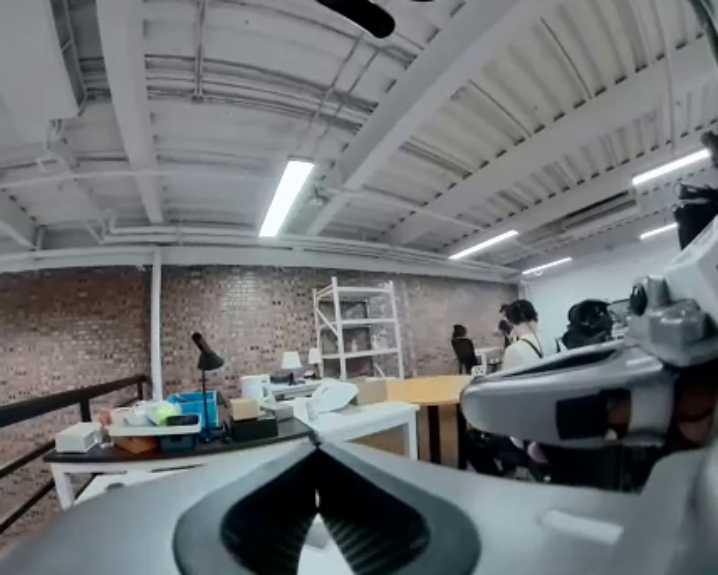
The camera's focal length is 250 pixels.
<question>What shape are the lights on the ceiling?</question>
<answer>They are long, thin rectangles.</answer>
<question>Please report the distance between the lens and the surface at column 400, row 285. Measure in meters. Roughly is fine.</question>
<answer>4.5 metres</answer>
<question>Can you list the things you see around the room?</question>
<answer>I see desks, a black desk lamp, a blue bin, boxes, an empty white shelving unit, a brick wall, ceiling lights and a person.</answer>
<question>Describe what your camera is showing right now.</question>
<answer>My gripper is in the foreground of a workshop-like room with a brick wall, cluttered tables, a white shelf and someone over on the right.</answer>
<question>Say which is more distant from the camera: the surface at column 205, row 193 or the cluttered desk located at column 183, row 421.</question>
<answer>the surface at column 205, row 193</answer>
<question>Calculate the distance from the surface at column 349, row 388 to the cluttered desk located at column 183, row 421. Measure in meters. Roughly is fine.</question>
<answer>0.9 metres</answer>
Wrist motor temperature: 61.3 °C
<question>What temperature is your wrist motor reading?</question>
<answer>61.3 °C</answer>
